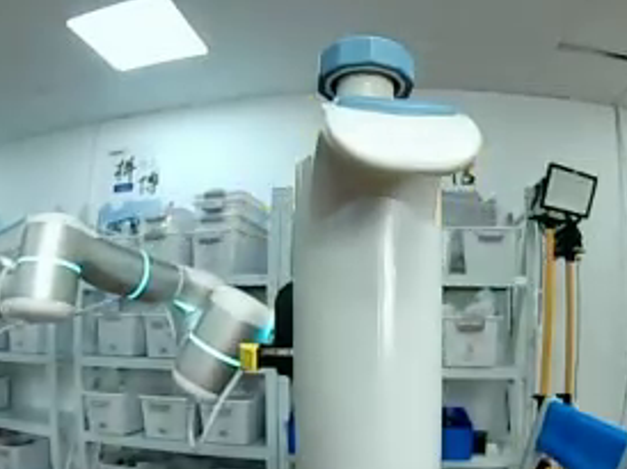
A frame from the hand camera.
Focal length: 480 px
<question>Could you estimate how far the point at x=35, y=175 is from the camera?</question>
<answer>Approximately 3.36 metres</answer>
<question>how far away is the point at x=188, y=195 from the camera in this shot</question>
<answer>Approximately 3.04 metres</answer>
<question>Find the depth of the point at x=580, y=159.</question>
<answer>Approximately 2.66 metres</answer>
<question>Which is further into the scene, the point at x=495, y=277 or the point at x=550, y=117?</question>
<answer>The point at x=550, y=117</answer>
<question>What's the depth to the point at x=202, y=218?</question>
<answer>Approximately 2.43 metres</answer>
